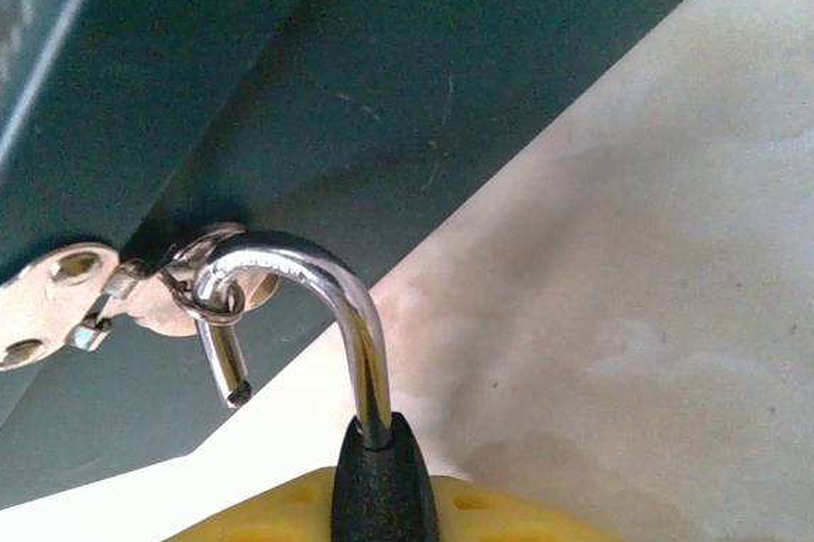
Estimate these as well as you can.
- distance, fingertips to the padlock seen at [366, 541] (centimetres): 2.7
